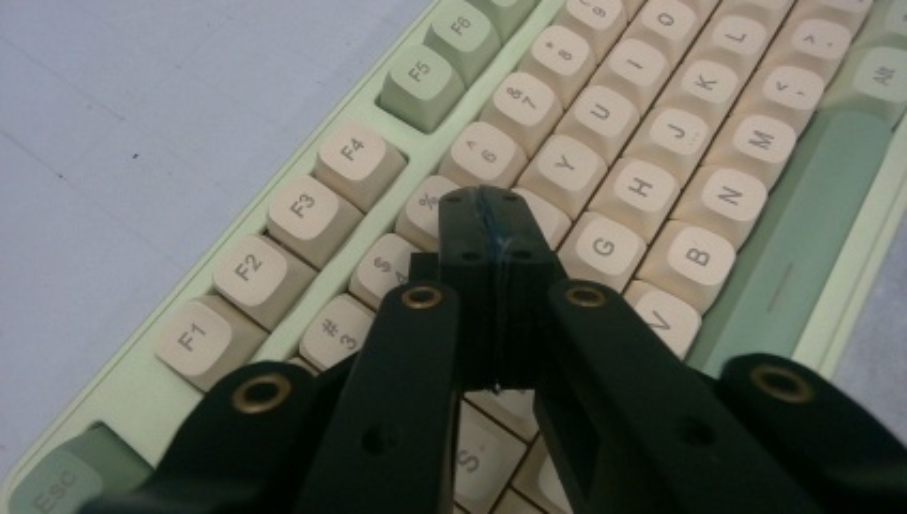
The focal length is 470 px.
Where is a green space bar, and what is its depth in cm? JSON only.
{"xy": [758, 318], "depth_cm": 10.2}
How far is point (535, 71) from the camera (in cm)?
12.6
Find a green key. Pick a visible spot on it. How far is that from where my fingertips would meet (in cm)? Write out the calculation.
Where the fingertips would meet: at (474, 237), depth ≈ 10.8 cm
Green key: at (424, 91), depth ≈ 12.2 cm
Forward = object depth - fingertip depth = 12.2 - 10.8 = 1.4 cm
Right of the fingertips ≈ -1.2 cm
Down from the fingertips ≈ -3.9 cm
Straight-line distance = √(forward² + right² + down²) = √(1.4² + (-1.2)² + (-3.9)²) = 4.3 cm
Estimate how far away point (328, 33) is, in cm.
18.6
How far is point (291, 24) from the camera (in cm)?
18.9
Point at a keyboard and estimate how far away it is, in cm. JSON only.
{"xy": [685, 123], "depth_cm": 12.0}
